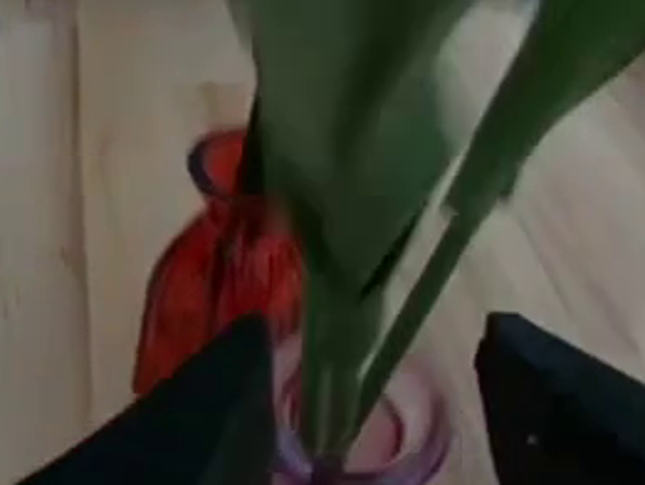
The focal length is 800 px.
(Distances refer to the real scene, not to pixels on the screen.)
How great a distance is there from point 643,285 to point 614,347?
0.153 feet

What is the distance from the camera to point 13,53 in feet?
1.407

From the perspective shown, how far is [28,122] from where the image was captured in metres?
0.392

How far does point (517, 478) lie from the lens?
3.64 inches

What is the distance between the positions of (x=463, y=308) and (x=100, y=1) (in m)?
0.292

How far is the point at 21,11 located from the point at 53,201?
165mm

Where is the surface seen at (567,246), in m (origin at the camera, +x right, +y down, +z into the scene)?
(0.118, 0.001, 0.389)

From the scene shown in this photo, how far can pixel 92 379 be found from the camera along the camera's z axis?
0.296 meters

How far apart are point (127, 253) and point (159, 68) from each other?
0.142 meters

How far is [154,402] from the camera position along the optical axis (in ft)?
0.252

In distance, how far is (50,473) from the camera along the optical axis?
0.209ft

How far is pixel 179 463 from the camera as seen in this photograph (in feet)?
0.214

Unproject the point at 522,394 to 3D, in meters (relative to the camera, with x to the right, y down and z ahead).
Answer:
(0.022, 0.017, 0.091)

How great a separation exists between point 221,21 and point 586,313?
274 millimetres

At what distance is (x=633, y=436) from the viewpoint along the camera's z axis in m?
0.071

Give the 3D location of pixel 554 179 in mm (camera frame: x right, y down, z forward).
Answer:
(123, -34, 424)

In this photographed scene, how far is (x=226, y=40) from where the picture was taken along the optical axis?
468 millimetres
